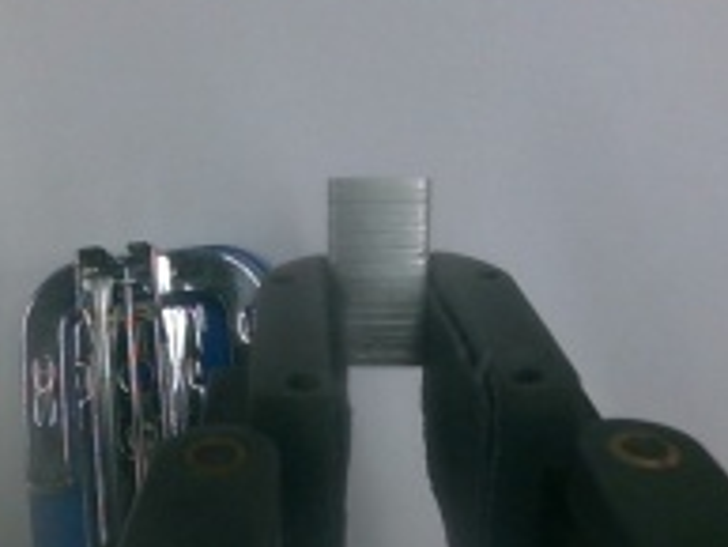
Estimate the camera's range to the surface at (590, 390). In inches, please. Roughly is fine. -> 7 in
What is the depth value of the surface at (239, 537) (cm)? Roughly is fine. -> 6 cm
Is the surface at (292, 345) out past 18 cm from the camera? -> no
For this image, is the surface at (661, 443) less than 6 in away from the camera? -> yes
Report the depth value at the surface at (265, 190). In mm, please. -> 188 mm
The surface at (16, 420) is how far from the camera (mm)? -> 174 mm
